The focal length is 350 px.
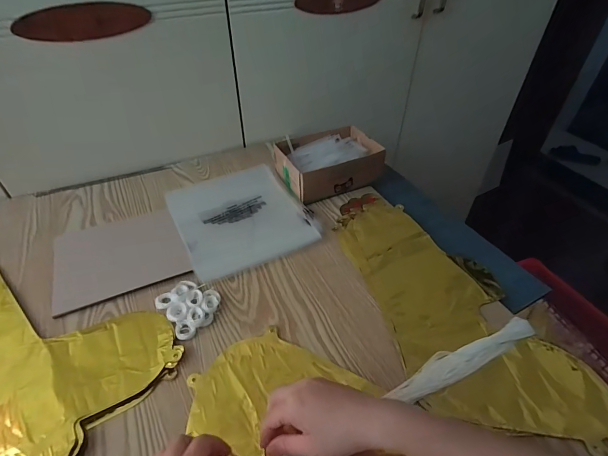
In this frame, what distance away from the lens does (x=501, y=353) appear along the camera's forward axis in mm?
434

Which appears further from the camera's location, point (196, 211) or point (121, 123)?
point (121, 123)

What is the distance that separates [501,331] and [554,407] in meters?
0.095

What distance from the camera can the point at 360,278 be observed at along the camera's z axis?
526mm

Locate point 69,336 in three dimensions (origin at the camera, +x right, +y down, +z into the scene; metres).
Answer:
(-0.300, 0.139, 0.450)

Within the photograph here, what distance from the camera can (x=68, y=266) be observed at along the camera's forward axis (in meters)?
0.542

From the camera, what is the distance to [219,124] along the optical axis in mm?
780

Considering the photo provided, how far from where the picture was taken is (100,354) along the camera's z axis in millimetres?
431

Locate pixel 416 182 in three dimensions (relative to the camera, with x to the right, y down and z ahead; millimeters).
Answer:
(476, -193, 1489)

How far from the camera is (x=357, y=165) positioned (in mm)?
669

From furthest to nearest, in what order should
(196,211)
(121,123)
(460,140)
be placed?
(460,140) → (121,123) → (196,211)

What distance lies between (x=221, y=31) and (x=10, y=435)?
2.260 feet

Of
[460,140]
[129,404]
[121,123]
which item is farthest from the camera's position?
[460,140]

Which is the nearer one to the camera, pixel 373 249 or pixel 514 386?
pixel 514 386

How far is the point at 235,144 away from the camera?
0.807m

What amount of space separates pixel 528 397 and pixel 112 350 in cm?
49.4

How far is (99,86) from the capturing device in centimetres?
66.5

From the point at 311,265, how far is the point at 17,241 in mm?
487

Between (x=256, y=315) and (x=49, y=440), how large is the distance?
0.249 metres

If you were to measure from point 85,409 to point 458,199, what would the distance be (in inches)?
55.25

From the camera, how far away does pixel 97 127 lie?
0.696 metres

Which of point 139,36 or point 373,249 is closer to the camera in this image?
point 373,249

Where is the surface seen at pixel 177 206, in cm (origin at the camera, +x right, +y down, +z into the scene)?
(-22.6, -3.7, 62.7)
